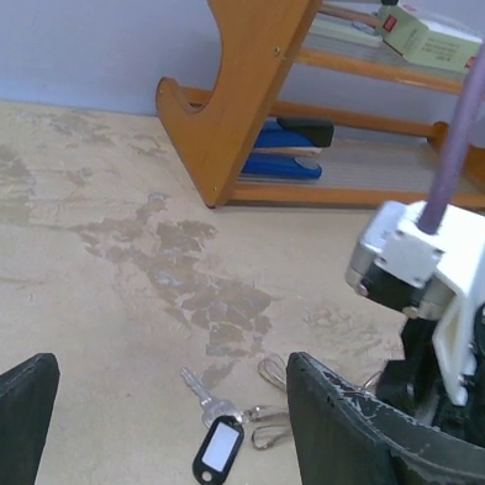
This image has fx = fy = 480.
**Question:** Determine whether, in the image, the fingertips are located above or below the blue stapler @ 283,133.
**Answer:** below

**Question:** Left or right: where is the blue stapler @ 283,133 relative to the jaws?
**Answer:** right

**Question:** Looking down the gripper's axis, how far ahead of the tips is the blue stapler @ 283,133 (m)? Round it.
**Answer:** 0.37 m

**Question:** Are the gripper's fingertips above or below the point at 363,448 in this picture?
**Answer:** above

